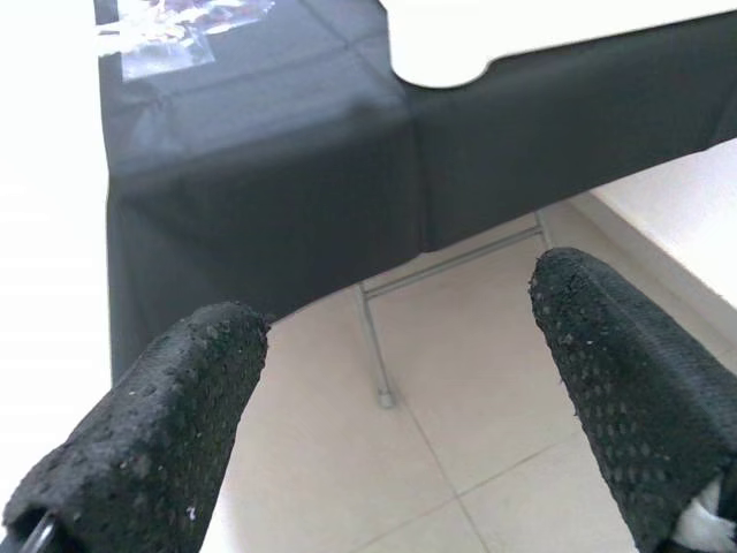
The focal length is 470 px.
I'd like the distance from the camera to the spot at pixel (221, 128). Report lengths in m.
0.293 meters

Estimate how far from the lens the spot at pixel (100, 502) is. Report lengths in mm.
53 millimeters

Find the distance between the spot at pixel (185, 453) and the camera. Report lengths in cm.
6.5 centimeters

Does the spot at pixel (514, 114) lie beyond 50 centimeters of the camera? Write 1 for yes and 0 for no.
0

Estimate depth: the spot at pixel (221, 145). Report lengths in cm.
28.4 centimeters

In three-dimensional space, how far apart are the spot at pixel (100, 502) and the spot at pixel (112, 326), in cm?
30.4 centimeters

